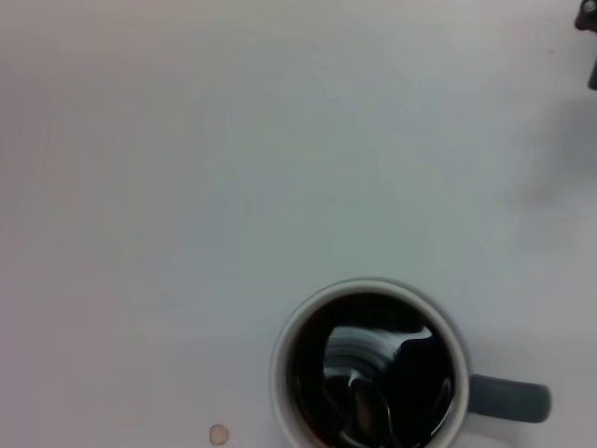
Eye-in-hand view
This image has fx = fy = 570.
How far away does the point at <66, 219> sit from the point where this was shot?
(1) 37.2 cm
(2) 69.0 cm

1

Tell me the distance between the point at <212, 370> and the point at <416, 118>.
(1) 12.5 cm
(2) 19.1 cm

2

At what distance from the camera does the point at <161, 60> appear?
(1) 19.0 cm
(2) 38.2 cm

2

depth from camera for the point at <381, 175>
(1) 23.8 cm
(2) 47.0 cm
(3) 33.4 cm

3

